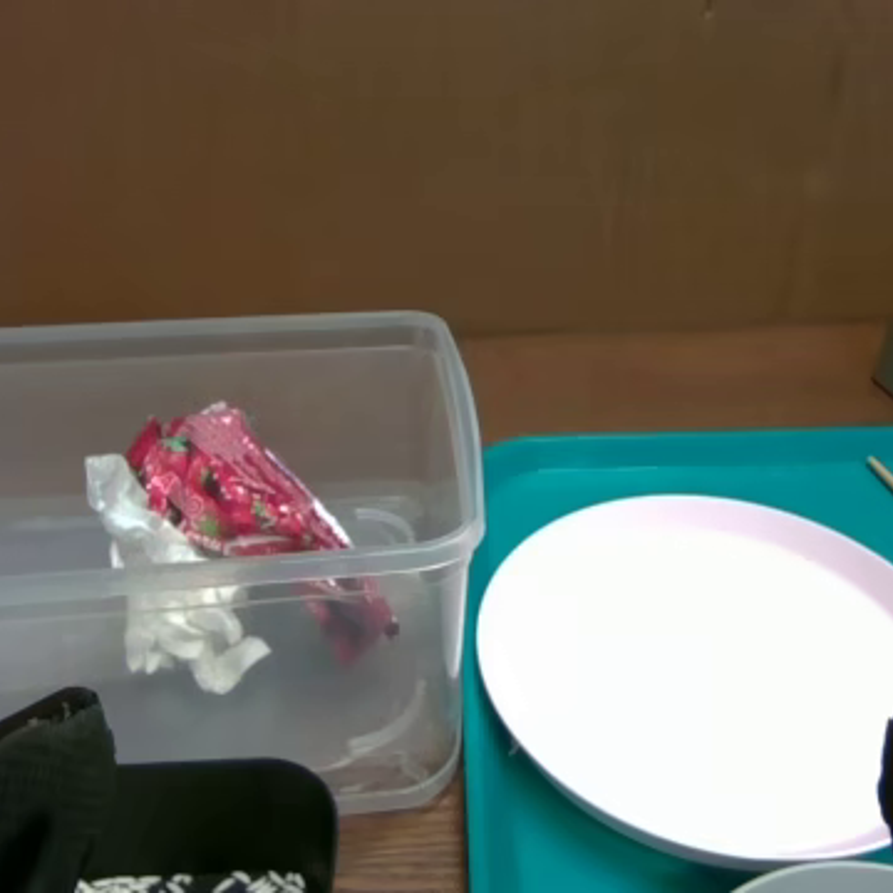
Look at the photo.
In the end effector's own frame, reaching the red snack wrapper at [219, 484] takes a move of 10.9 cm to the left, 7.8 cm down and 20.3 cm forward.
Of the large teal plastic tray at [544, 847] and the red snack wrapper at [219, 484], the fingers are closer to the large teal plastic tray.
